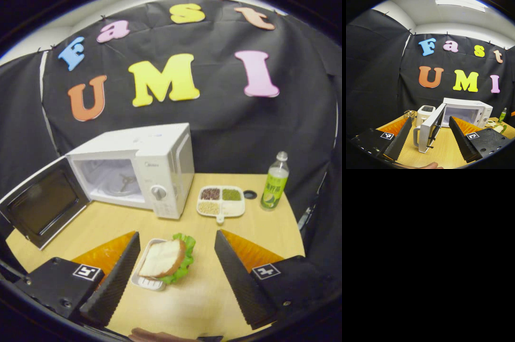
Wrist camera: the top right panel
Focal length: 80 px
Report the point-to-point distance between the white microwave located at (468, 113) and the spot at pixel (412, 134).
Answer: Best guess: 0.508 m.
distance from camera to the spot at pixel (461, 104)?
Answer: That's 0.461 m.
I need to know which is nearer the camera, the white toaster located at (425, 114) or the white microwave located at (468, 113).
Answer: The white toaster.
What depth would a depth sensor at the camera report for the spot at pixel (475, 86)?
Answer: The depth is 0.832 m.
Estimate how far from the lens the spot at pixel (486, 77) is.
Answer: About 0.803 m from the camera.
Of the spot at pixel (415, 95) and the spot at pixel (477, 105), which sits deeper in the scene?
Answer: The spot at pixel (415, 95) is further.
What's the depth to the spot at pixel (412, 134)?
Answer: Estimated at 0.372 m.
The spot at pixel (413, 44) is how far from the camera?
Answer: Depth: 0.962 m.
